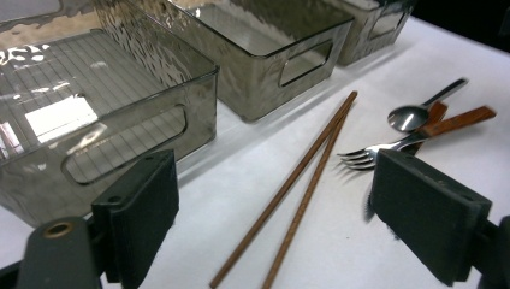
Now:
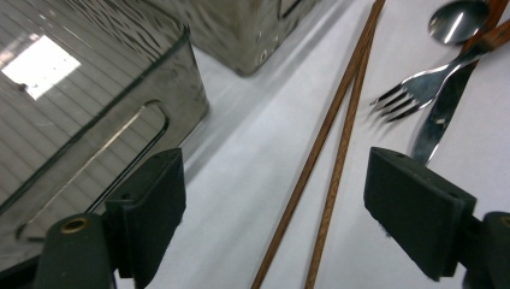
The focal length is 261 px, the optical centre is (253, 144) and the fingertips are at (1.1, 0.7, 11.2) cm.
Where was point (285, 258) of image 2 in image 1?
[252, 256]
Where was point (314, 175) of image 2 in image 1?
[288, 197]
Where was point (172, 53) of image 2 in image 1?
[205, 77]
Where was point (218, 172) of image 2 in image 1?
[210, 181]
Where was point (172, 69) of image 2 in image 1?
[202, 89]
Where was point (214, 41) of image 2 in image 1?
[232, 93]
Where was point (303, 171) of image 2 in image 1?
[279, 192]
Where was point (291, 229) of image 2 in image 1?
[262, 233]
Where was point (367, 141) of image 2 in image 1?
[333, 183]
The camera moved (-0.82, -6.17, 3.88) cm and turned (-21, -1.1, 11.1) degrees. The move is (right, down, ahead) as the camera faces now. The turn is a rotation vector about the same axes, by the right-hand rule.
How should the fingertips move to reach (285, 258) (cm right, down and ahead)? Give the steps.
Same point in image 1: (252, 256)
Lens distortion: small
Without the rotation = (252, 256) rotated by (21, 1.1, -11.1) degrees = (268, 153)
Shift in y = 153 - 258 = -105 px
Pixels from centre = 153 - 144 = 9 px
Depth = (focal length * move down - pixels from centre * move ahead) / shift = (261 * (-6.17) - 9 * 3.88) / (-105) = (-1610.37 - 34.92) / (-105) = -1645.29 / (-105) = 15.7 cm
Right of the camera = (x - centre x) * depth / focal length = (285 - 253) * 15.7 / 261 = 1.9 cm
Down from the camera = (y - centre y) * depth / focal length = (258 - 144) * 15.7 / 261 = 6.9 cm
Offset = (right, down, depth) - fingertips = (1.9, 6.9, 15.7) - (1.1, 0.7, 11.2) = (0.8, 6.2, 4.5) cm
Between the fingers? no
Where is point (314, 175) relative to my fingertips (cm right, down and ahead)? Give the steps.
Same point in image 1: (288, 197)
Lens distortion: small
Without the rotation = (288, 197) rotated by (21, 1.1, -11.1) degrees = (293, 93)
Shift in y = 93 - 175 = -82 px
Pixels from centre = 93 - 144 = -51 px
Depth = (focal length * move down - pixels from centre * move ahead) / shift = (261 * (-6.17) - (-51) * 3.88) / (-82) = (-1610.37 - (-197.88)) / (-82) = -1412.49 / (-82) = 17.2 cm
Right of the camera = (x - centre x) * depth / focal length = (314 - 253) * 17.2 / 261 = 4.0 cm
Down from the camera = (y - centre y) * depth / focal length = (175 - 144) * 17.2 / 261 = 2.0 cm
Offset = (right, down, depth) - fingertips = (4.0, 2.0, 17.2) - (1.1, 0.7, 11.2) = (2.9, 1.3, 6.0) cm
Between the fingers? no
